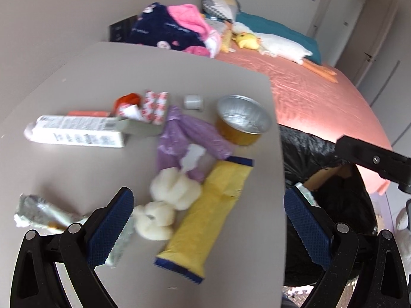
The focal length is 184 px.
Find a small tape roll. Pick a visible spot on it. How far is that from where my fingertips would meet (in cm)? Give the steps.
Where the fingertips would meet: pixel (209, 189), depth ≈ 13.1 cm
Small tape roll: pixel (193, 102), depth ≈ 26.4 cm
Forward = object depth − fingertip depth = 26.4 − 13.1 = 13.3 cm
Right of the fingertips ≈ -2.4 cm
Down from the fingertips ≈ -9.3 cm
Straight-line distance = √(forward² + right² + down²) = √(13.3² + (-2.4)² + (-9.3)²) = 16.4 cm
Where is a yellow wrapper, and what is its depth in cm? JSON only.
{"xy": [212, 214], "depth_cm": 16.4}
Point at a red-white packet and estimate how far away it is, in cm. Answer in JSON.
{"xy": [152, 107], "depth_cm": 22.6}
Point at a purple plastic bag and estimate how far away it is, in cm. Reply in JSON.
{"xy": [185, 134], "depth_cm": 23.4}
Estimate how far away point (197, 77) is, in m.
0.354
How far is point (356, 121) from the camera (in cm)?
103.7
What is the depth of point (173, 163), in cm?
20.8
